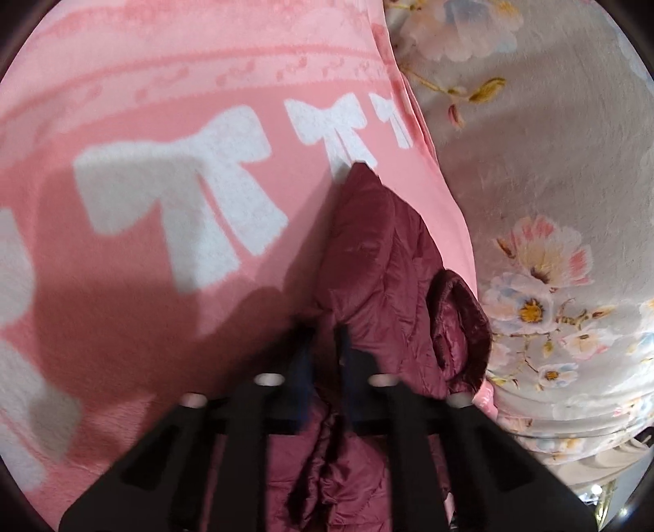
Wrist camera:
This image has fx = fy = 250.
Pixel (320,183) — depth? Answer: 18.9 cm
Checking: how far is pixel (218,386) from my camera right now? Answer: 10.5 cm
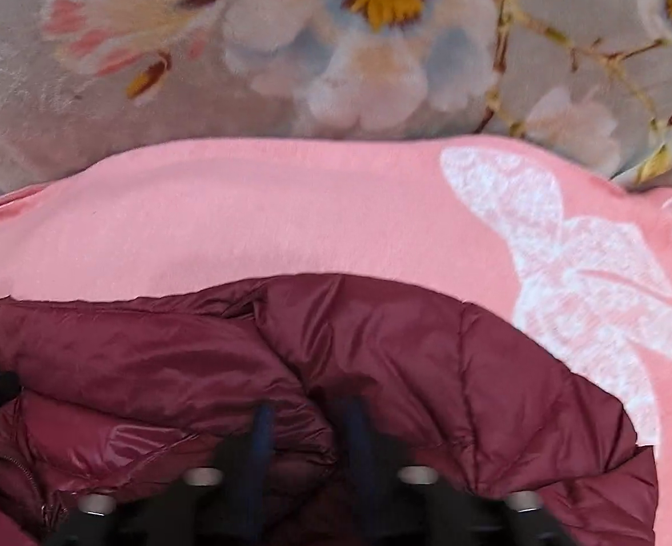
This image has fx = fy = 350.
Pixel (196,188) — depth? Answer: 23.2 cm
Checking: how far is pixel (203,375) from my camera right now? Answer: 12.5 cm
